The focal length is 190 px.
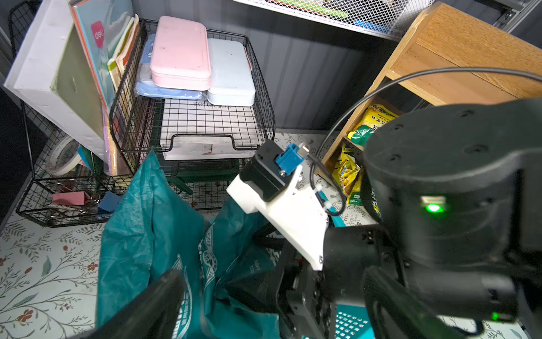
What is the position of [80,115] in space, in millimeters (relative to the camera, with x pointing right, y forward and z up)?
(-278, 277, 73)

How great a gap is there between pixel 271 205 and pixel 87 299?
0.41 m

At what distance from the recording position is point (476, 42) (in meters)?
0.42

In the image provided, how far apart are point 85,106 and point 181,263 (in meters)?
0.28

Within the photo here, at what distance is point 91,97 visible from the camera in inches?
11.67

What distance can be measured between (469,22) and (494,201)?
1.875ft

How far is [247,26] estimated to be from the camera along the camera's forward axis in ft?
1.45

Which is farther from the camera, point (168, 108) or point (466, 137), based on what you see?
point (168, 108)

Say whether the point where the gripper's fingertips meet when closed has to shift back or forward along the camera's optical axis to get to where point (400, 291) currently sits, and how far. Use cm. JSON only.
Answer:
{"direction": "back", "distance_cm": 2.2}

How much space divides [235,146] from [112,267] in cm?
20.4

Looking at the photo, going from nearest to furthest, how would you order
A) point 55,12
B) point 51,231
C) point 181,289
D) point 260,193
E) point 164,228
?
1. point 181,289
2. point 260,193
3. point 164,228
4. point 55,12
5. point 51,231

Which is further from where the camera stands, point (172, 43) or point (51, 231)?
point (51, 231)

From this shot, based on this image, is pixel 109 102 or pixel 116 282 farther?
pixel 109 102

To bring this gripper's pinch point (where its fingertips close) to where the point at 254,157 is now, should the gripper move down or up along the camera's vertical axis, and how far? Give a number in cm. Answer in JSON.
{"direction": "up", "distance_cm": 5.8}

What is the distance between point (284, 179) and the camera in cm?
13.6

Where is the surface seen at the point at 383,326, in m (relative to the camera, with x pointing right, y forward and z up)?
(0.047, 0.079, -0.061)

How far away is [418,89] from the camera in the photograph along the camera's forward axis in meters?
0.33

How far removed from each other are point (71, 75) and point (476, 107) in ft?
1.37

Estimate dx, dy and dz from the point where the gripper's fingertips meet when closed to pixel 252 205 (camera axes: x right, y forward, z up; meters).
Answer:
(-0.014, 0.054, 0.024)

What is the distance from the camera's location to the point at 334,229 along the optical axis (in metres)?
0.16

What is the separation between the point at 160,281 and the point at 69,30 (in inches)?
14.53

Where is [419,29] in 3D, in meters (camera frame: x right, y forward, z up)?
(0.278, 0.355, 0.245)

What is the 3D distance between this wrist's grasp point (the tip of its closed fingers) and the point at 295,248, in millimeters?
54

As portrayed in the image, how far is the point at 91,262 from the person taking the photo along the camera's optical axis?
0.36 metres

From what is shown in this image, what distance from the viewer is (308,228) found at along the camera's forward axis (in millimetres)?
150

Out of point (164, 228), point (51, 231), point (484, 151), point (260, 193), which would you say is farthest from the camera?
point (51, 231)

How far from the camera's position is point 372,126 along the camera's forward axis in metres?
0.47
